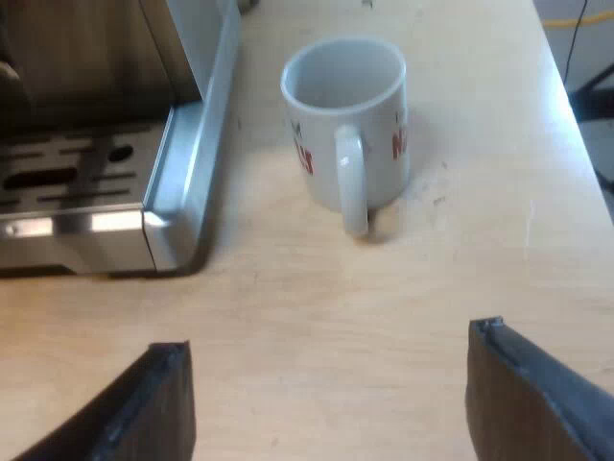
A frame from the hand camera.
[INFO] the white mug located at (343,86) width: 7.5 cm.
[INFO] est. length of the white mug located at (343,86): 13.6 cm.
